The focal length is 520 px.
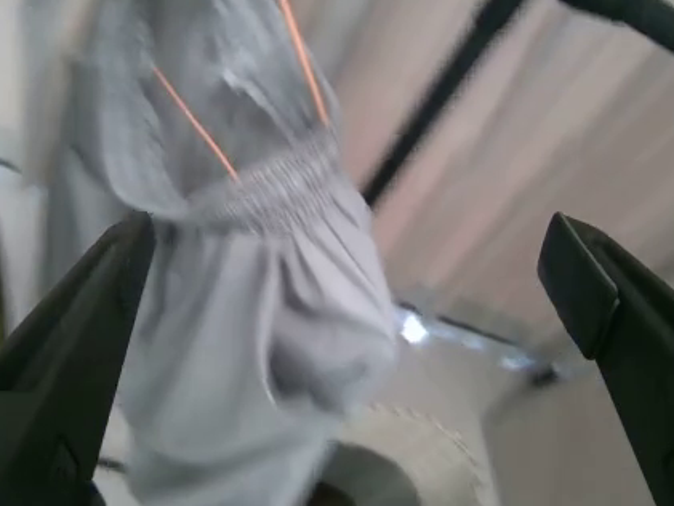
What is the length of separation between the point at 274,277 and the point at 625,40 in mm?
1137

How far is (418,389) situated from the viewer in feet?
5.228

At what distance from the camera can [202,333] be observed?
0.336 m

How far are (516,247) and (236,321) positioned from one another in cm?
136.3

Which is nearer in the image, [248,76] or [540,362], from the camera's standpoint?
[248,76]

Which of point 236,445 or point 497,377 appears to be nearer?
point 236,445

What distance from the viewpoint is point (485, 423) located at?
1645mm

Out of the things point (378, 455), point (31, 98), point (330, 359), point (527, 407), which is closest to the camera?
point (330, 359)

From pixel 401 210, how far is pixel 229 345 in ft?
3.883

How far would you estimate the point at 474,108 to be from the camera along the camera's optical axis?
123.8cm

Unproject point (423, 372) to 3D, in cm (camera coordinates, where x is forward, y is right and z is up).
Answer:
(164.4, 27.1, -37.4)

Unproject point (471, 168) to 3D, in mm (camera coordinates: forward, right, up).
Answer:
(1354, 349, 219)

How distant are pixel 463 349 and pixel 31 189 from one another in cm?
142.4

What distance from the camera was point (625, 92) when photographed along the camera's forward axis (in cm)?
119.0

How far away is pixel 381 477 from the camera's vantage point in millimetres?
1025

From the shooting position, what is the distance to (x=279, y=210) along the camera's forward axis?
28.8 cm

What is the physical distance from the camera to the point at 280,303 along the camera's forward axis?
0.998 ft

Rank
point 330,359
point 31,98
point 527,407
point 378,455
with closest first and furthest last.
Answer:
point 330,359 < point 378,455 < point 31,98 < point 527,407

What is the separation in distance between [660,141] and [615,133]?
0.411ft

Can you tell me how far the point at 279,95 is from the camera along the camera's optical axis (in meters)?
0.317

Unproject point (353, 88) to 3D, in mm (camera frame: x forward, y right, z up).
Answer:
(1197, 37, 383)

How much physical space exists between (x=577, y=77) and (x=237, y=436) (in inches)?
44.99

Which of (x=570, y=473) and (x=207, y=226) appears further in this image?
(x=570, y=473)
